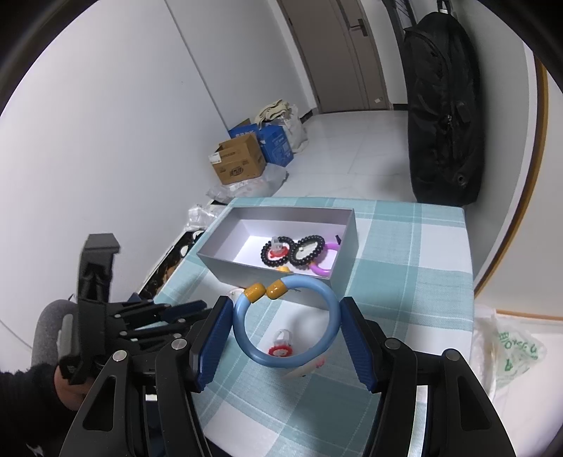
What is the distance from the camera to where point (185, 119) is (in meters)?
1.005

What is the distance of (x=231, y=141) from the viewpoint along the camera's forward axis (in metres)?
1.183

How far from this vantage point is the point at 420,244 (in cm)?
23.7

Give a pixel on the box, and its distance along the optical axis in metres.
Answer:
(229, 269), 0.252 metres

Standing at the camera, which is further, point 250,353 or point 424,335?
point 424,335

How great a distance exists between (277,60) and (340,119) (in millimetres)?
889

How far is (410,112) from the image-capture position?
0.315 m

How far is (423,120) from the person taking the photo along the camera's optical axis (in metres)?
0.293

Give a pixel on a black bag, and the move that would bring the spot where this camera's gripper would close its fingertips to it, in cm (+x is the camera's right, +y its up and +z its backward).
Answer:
[443, 116], offset (27.0, 25.6, -12.2)

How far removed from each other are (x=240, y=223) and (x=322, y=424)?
0.293 metres

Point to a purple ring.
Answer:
(322, 271)

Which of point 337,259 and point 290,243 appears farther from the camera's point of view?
point 290,243

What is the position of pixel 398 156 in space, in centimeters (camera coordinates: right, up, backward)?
(70.0, 54.8, -114.6)

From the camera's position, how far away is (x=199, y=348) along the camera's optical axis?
0.228 feet

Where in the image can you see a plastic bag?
(507,352)

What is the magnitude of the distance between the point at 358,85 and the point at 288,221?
234.6 centimetres

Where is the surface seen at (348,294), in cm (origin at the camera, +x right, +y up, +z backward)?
(6.9, -5.6, -23.0)

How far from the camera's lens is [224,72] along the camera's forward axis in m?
1.123

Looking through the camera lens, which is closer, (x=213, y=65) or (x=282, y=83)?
(x=213, y=65)

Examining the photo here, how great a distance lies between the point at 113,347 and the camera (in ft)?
0.374

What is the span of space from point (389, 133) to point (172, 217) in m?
1.639
